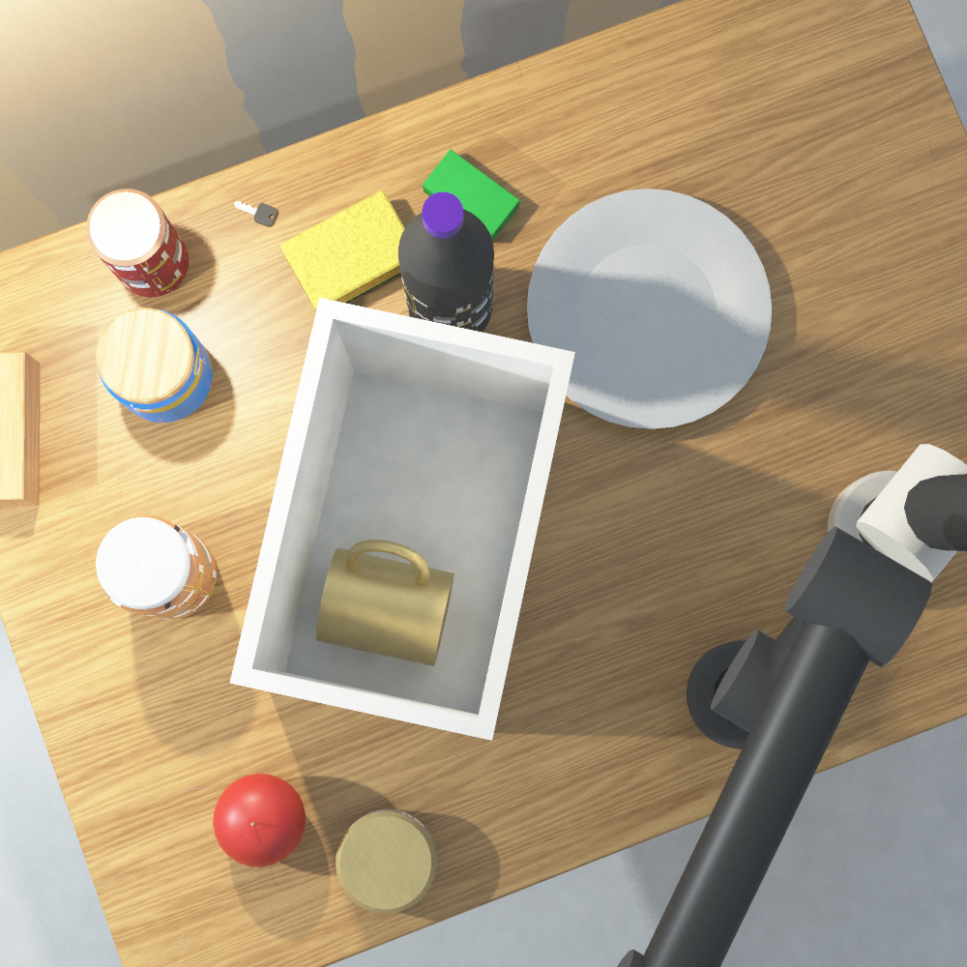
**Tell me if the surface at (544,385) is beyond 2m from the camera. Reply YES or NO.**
NO

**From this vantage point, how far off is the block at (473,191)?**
1.5m

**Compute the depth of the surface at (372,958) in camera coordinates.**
2.1m

